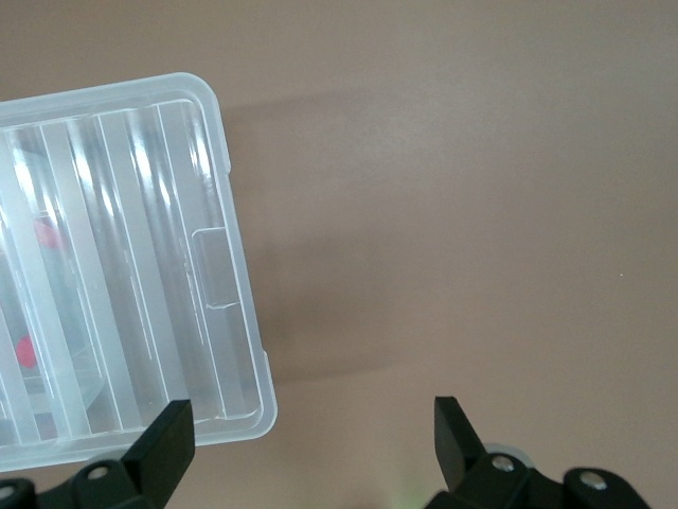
[request] How far should you strafe to line up with the ribbed lid @ <228, 319>? Report lengths in m. Use a full sentence.
[reply] The left-right offset of the ribbed lid @ <228, 319> with respect to the end effector is 0.107 m to the left.
[request] Along the gripper's forward direction, how far do the fingertips have left to the ribbed lid @ <228, 319>? Report lengths in m. Use a full sentence.
[reply] Moving straight along its axis, the tool tip reaches the level of the ribbed lid @ <228, 319> after 0.270 m.
